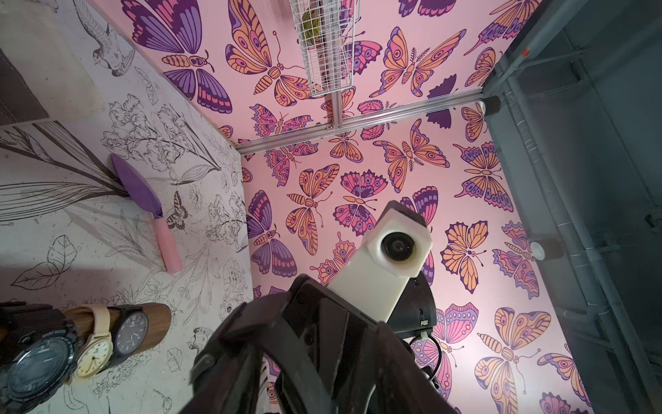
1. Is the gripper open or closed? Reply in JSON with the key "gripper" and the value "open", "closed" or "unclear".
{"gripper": "unclear"}
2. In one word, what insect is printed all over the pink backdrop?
Butterfly
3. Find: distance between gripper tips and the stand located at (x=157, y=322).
29.9 cm
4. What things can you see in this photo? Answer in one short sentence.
I can see watches on a wooden holder, a small purple spatula-like tool with a pink handle, a white wire basket, a white device with a round lens, and black gripper parts.
